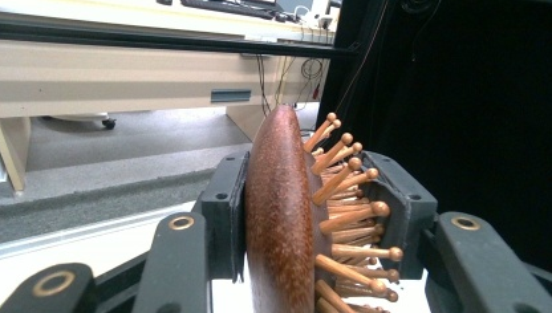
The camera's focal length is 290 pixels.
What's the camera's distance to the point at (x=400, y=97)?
1348 millimetres
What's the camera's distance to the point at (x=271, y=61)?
1439 millimetres
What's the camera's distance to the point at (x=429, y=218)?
81 millimetres
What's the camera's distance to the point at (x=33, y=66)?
993 millimetres
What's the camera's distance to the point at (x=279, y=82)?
1538 millimetres
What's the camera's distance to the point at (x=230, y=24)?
1224 millimetres
